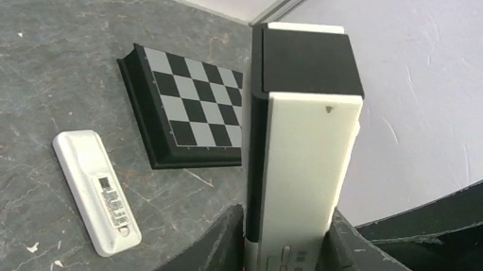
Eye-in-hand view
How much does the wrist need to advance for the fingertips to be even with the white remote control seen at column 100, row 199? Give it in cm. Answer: About 14.6cm along the axis.
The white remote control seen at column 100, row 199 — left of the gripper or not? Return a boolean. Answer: True
